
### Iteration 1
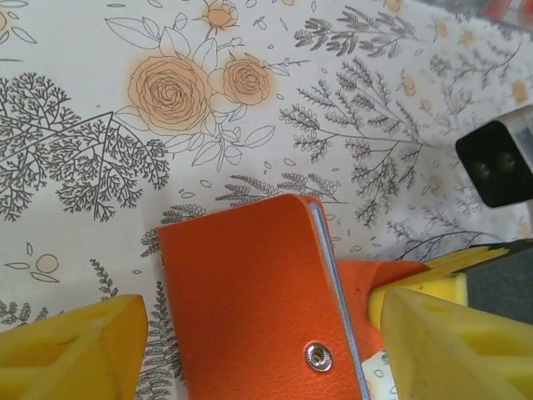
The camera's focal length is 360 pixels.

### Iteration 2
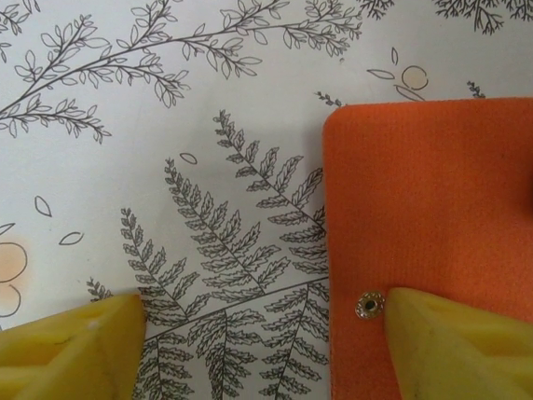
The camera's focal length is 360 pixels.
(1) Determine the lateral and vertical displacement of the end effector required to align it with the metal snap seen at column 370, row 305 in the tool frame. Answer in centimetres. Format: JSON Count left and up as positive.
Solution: {"left_cm": -2.7, "up_cm": 0.2}

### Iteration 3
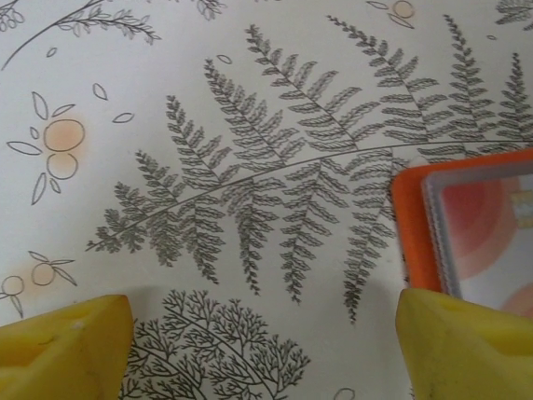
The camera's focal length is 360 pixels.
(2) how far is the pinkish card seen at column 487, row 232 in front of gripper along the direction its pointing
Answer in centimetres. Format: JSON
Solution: {"answer_cm": 2.1}
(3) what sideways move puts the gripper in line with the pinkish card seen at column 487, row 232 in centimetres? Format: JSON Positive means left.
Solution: {"left_cm": -6.8}
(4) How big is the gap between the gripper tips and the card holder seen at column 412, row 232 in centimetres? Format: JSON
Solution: {"answer_cm": 5.2}

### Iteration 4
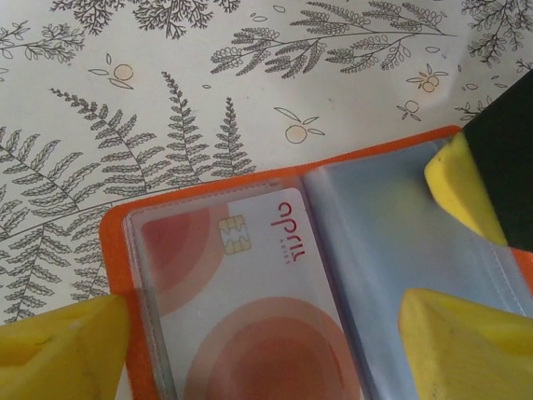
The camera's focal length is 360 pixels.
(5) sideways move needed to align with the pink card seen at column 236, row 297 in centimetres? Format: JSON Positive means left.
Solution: {"left_cm": 0.9}
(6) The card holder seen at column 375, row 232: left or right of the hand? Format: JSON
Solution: {"answer": "right"}
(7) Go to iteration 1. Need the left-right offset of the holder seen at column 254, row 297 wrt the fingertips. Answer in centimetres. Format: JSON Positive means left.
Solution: {"left_cm": 0.3}
